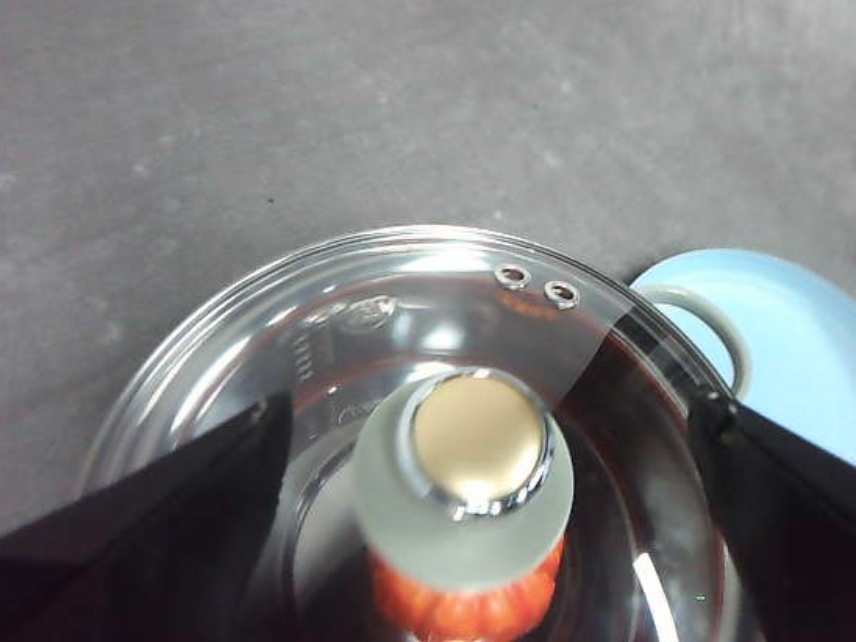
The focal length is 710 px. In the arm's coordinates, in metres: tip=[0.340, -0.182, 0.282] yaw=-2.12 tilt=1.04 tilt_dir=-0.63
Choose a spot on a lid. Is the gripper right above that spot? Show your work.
Lid: at (361, 321)
Spot straight below the gripper: (451, 564)
Offset right in the image ≈ -0.040 m
Offset up in the image ≈ 0.117 m
Image right, in the arm's axes = (cos(yaw), sin(yaw)) = (cos(-2.12), sin(-2.12)) = (-0.522, -0.853)
Image up, in the arm's axes = (-sin(yaw), cos(yaw)) = (0.853, -0.522)
Move = offset right · image right + offset up · image up = -0.040 · (-0.522, -0.853) + 0.117 · (0.853, -0.522) = (0.121, -0.027) m
New position = tip + move = (0.340, -0.182) + (0.121, -0.027) = (0.461, -0.209) m
Distance to move = √(0.121² + (-0.027)²) = 0.124 m
Lined up (within 0.02 m)? 0.124 ≥ 0.02, so no
